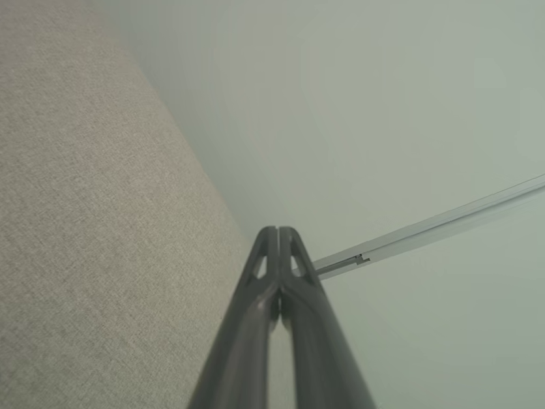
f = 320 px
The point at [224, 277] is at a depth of 31.9 cm.
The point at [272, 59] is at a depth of 64.7 cm.
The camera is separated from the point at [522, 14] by 57.0 cm.
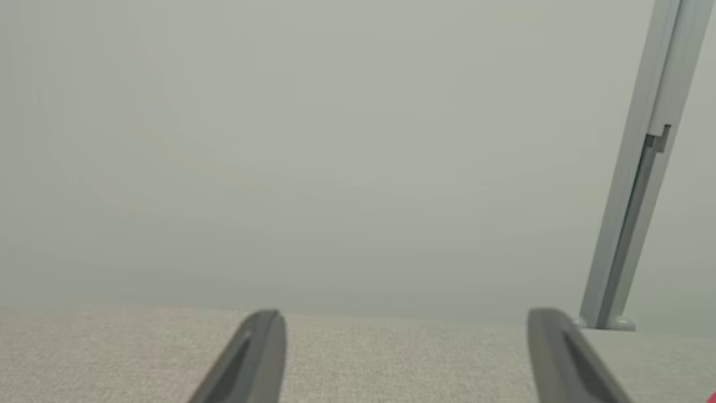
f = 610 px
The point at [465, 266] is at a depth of 75.8 cm.
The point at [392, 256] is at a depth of 75.4 cm.
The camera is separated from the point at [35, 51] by 69.1 cm.
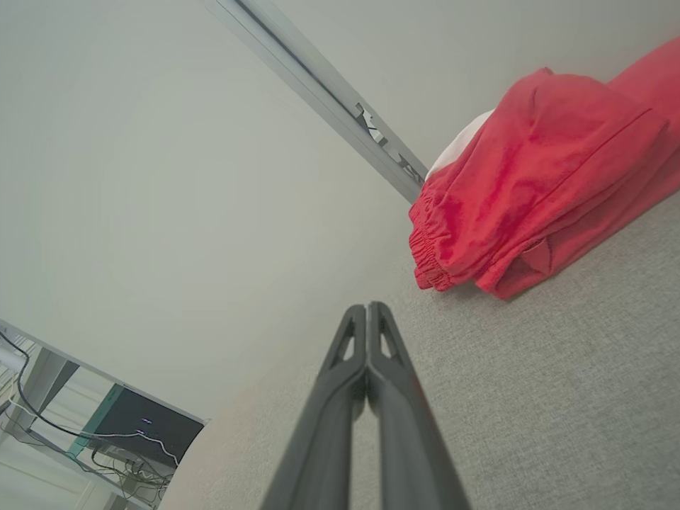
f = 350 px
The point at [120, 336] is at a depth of 94.3 cm.
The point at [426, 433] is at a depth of 6.0 cm.
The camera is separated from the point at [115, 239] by 80.0 cm.
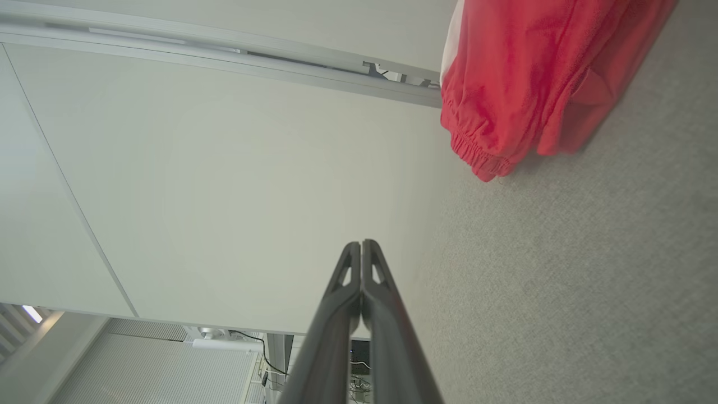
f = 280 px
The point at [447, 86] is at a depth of 23.8 cm.
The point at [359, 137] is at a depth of 65.2 cm.
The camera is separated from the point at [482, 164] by 20.0 cm.
